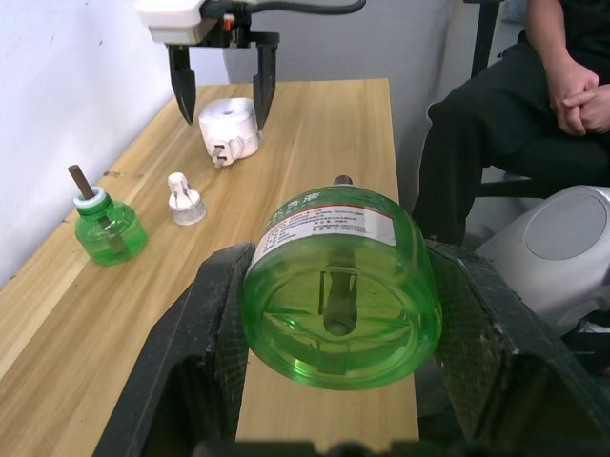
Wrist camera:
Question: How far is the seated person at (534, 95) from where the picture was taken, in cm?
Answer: 79

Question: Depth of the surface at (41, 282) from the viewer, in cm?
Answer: 28

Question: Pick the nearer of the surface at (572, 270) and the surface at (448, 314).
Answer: surface at (448, 314)

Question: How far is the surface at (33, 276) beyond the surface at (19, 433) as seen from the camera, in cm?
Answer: 9

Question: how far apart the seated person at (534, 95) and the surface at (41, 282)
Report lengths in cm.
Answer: 92

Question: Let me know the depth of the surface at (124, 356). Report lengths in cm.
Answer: 23

